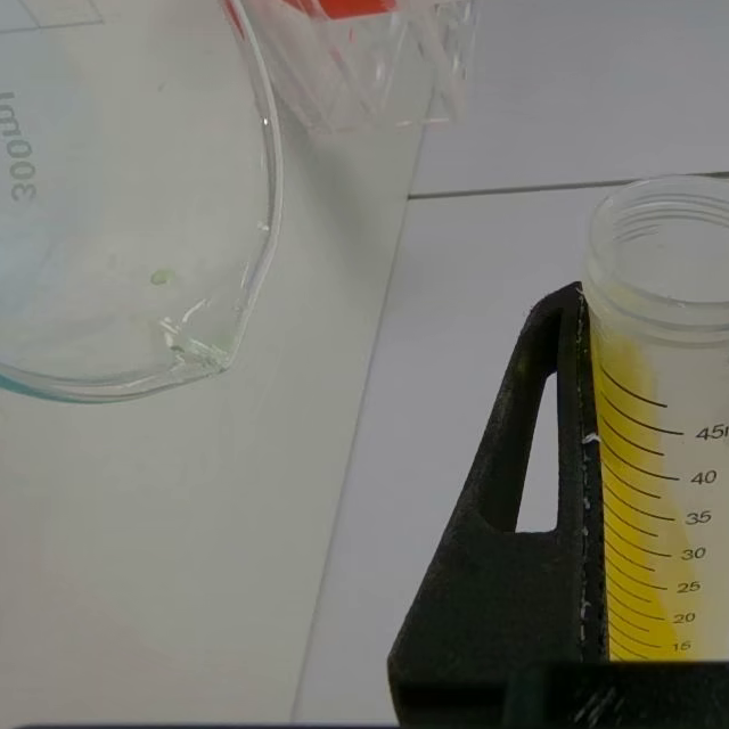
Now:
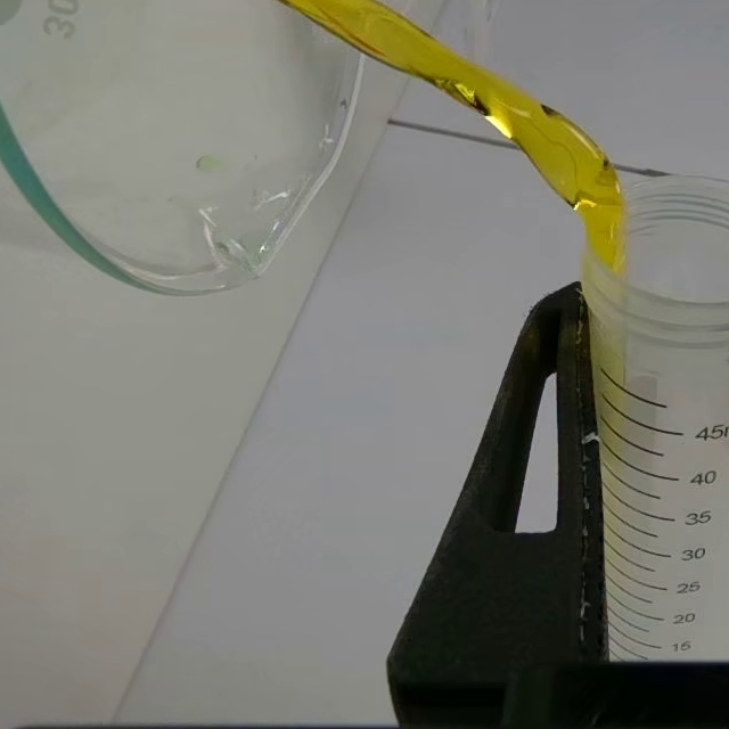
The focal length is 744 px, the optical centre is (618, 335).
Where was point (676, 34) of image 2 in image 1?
[657, 39]
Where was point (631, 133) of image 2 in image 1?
[634, 145]
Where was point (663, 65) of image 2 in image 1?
[651, 72]
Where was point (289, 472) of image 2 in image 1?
[383, 538]
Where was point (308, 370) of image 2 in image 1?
[381, 441]
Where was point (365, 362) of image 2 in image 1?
[430, 422]
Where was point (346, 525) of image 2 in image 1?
hidden
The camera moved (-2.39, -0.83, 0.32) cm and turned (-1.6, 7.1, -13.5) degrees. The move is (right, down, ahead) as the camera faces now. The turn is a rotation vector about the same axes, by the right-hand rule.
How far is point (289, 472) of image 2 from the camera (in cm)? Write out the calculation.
Same point in image 1: (383, 538)
Lens distortion: small
Corrected for the turn = (383, 538) rotated by (1.6, -7.1, 13.5) degrees = (238, 452)
Parallax in x = 238 − 289 = -51 px
Pixels from centre = 238 − 618 = -380 px
Depth = (focal length × move right − pixels from centre × move ahead) ÷ parallax = (744 × (-2.39) − (-380) × 0.32) ÷ (-51) = (-1778.16 − (-121.6)) ÷ (-51) = -1656.56 ÷ (-51) = 32.5 cm
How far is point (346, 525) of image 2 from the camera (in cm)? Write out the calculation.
Same point in image 1: hidden, so can't triangulate
Depth by eye ≈ 32.1 cm
